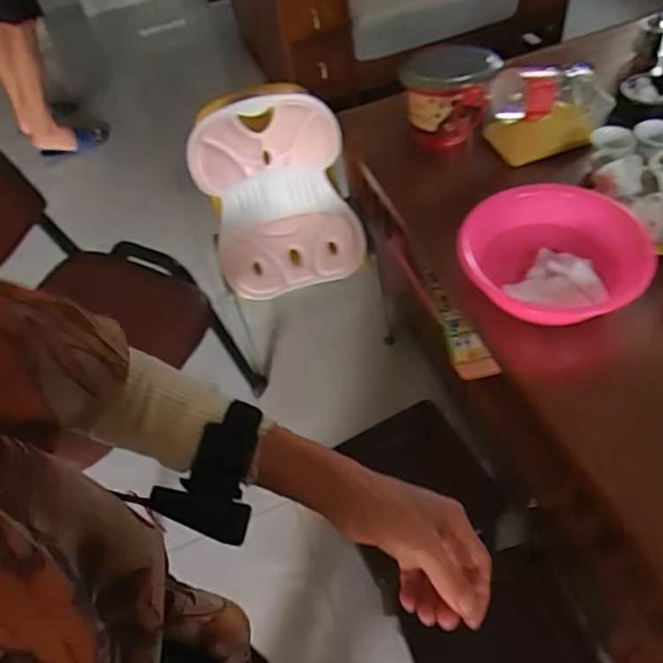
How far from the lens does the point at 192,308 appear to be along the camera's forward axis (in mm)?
1313

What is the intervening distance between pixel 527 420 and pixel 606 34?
3.762 ft

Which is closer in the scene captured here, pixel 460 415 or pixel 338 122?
pixel 460 415

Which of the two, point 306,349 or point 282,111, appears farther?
point 306,349

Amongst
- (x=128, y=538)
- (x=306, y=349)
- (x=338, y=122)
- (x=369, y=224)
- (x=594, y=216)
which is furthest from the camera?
(x=306, y=349)

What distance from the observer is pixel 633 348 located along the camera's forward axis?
1.081 metres

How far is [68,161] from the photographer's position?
233.7cm

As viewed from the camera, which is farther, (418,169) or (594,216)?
(418,169)

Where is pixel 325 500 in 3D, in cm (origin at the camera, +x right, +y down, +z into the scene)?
(-0.4, 11.5, 40.0)

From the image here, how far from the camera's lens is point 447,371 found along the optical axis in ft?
5.844

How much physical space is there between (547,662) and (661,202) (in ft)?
2.662

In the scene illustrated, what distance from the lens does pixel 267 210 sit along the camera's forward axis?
5.213 feet

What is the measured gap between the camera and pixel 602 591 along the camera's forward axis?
0.938 metres

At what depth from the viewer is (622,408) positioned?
3.590 ft

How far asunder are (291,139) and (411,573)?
1154 mm

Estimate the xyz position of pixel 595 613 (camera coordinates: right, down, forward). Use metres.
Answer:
(0.423, 0.451, 0.927)

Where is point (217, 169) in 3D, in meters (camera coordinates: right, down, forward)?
(-0.257, -0.367, 1.360)

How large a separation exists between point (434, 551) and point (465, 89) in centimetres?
108.2

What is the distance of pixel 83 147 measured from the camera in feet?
7.551

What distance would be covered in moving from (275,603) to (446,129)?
1094 millimetres

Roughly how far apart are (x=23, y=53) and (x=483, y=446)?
197.9cm

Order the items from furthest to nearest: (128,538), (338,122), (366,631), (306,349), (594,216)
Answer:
(306,349) > (338,122) > (366,631) > (594,216) > (128,538)

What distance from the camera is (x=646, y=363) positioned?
1.055 meters
